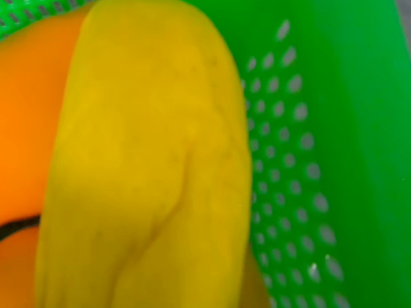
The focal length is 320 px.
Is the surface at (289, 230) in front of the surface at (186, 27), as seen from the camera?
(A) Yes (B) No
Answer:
(B) No
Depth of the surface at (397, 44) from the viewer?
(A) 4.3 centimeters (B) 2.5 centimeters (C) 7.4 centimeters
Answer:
(C) 7.4 centimeters
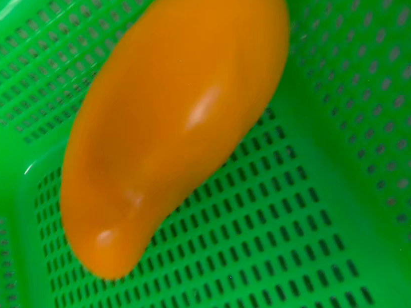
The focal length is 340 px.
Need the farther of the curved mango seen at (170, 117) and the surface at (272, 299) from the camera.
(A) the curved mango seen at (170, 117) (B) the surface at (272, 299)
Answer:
(B) the surface at (272, 299)
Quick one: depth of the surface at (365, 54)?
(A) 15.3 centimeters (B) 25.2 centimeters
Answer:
(A) 15.3 centimeters
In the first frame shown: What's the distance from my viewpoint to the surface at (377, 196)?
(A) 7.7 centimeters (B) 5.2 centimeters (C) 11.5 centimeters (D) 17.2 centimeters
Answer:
(A) 7.7 centimeters
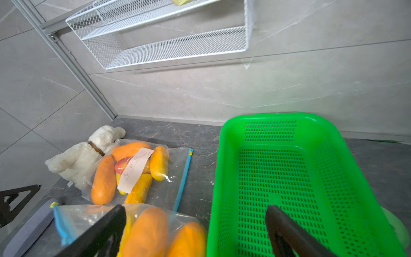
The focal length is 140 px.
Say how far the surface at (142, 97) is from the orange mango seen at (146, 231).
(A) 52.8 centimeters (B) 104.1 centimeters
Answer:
(A) 52.8 centimeters
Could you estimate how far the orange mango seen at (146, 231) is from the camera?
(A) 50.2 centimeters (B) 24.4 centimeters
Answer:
(B) 24.4 centimeters
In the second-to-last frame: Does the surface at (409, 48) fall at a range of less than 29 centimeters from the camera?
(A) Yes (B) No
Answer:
(A) Yes
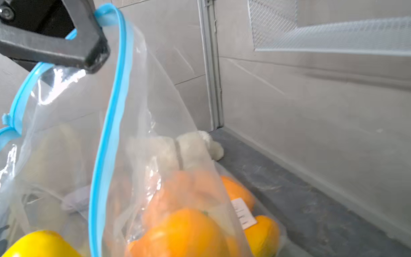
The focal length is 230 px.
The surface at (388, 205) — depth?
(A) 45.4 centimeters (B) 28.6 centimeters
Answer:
(A) 45.4 centimeters
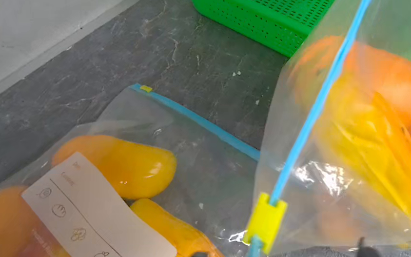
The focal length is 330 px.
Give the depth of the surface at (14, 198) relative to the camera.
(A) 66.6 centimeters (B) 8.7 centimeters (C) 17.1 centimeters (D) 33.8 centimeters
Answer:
(D) 33.8 centimeters
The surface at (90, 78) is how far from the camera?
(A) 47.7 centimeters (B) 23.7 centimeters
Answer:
(A) 47.7 centimeters
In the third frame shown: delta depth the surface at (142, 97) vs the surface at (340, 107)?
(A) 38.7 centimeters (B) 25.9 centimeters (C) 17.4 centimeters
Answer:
(B) 25.9 centimeters
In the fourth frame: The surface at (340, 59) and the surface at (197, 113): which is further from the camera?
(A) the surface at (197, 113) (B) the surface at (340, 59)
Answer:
(A) the surface at (197, 113)
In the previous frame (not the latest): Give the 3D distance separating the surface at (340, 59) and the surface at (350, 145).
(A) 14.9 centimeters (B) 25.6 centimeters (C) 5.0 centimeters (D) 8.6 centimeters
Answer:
(A) 14.9 centimeters
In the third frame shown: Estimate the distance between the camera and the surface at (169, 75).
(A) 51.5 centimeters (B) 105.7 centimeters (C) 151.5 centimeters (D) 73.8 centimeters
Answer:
(A) 51.5 centimeters
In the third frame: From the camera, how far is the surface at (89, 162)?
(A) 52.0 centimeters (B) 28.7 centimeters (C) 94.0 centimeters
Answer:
(A) 52.0 centimeters
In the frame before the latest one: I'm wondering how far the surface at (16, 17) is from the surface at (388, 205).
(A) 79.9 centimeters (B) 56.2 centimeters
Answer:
(B) 56.2 centimeters
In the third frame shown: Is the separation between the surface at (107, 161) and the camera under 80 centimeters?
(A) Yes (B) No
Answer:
(A) Yes
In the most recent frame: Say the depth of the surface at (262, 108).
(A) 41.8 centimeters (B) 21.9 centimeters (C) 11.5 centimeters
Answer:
(A) 41.8 centimeters
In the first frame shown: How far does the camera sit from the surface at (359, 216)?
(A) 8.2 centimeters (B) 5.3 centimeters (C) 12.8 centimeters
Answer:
(A) 8.2 centimeters
